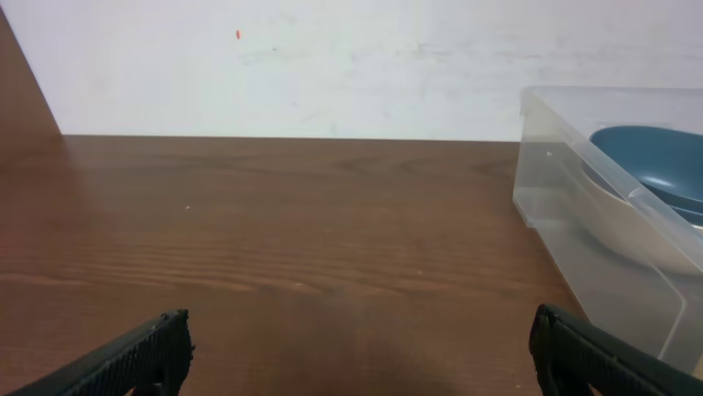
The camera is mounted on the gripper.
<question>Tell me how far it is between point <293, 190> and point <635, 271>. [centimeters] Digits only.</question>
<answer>37.0</answer>
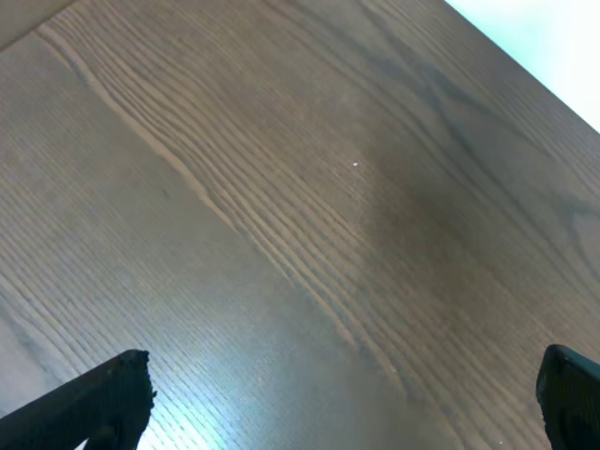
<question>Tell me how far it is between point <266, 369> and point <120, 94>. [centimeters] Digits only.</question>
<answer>30.7</answer>
